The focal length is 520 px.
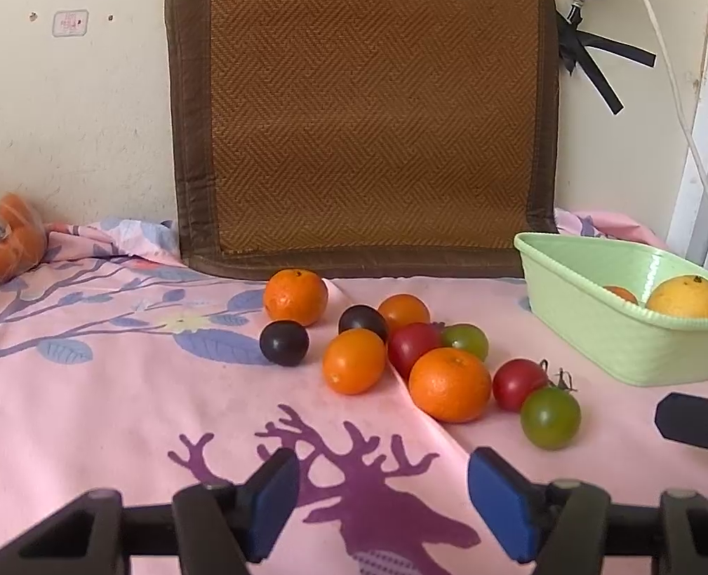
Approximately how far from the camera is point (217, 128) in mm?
442

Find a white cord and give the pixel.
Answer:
(667, 64)

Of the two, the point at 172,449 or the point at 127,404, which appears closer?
the point at 172,449

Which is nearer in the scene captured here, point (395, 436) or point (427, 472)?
point (427, 472)

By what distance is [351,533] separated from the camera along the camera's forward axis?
0.17m

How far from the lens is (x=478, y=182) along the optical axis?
0.52 m

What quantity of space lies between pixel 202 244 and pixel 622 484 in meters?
0.39

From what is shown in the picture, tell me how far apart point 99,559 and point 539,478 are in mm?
181

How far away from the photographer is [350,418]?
233 millimetres

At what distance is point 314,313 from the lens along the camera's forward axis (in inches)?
12.28

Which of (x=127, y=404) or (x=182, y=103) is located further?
(x=182, y=103)

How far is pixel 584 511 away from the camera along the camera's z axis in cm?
8.2

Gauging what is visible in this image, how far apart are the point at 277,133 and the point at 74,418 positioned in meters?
0.32

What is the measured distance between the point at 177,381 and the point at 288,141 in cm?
27.7

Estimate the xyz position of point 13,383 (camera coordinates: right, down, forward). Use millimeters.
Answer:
(-178, 45, 227)

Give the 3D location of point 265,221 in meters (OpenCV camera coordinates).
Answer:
(-0.082, -0.062, 0.479)

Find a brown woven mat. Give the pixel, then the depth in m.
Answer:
(368, 102), 0.463 m

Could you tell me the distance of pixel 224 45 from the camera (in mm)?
416

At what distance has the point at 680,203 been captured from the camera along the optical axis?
0.63m
